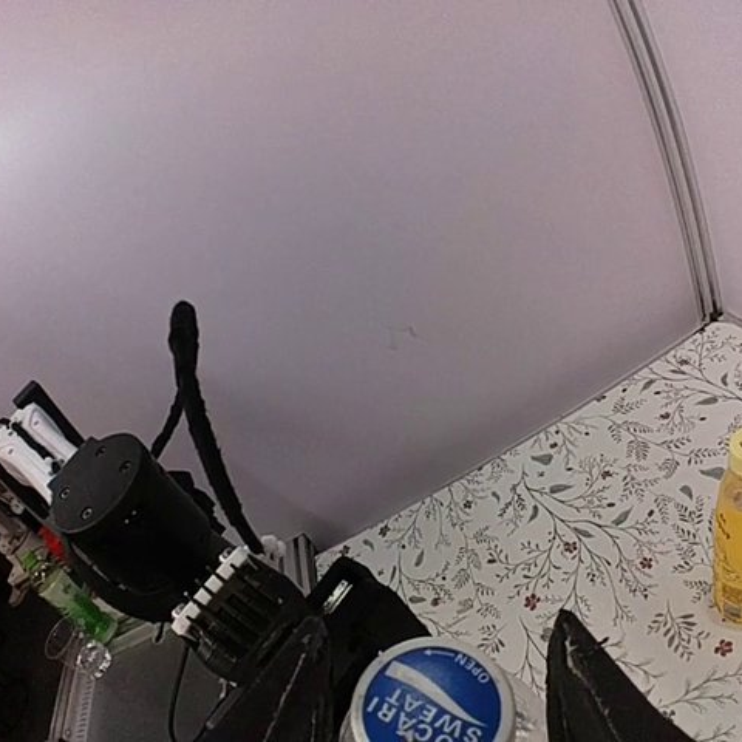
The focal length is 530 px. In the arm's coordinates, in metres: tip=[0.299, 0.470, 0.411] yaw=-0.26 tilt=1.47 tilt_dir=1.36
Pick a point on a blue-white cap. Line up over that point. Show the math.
Blue-white cap: pixel (433, 688)
Going straight down, the gripper lands at: (437, 638)
Offset right in the picture ~ 0.000 m
Offset up in the picture ~ -0.012 m
Picture right, in the arm's axes = (cos(yaw), sin(yaw)) = (cos(-0.26), sin(-0.26)) = (0.966, -0.257)
Picture up, in the arm's axes = (-sin(yaw), cos(yaw)) = (0.257, 0.966)
Move = offset right * picture right + offset up * picture up = 0.000 * (0.966, -0.257) + (-0.012) * (0.257, 0.966) = (-0.003, -0.012) m
Target = tip + move = (0.299, 0.470) + (-0.003, -0.012) = (0.296, 0.458) m
Length of the move = sqrt((-0.003)**2 + (-0.012)**2) = 0.012 m
Lined up to begin with (within 0.02 m)? 0.012 < 0.02, so yes
